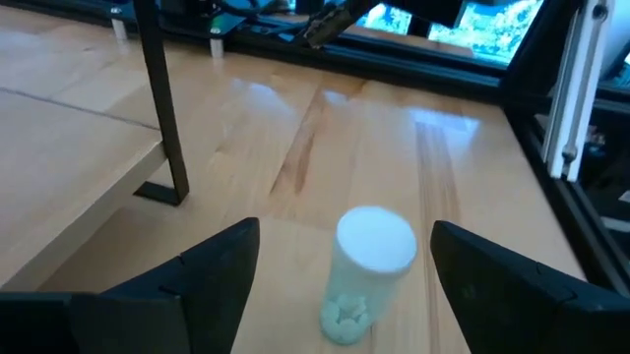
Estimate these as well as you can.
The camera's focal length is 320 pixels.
Input: how far to the small bottle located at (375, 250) from the fingertips
A rough figure will do. Spell it out.
Output: Fourteen millimetres.
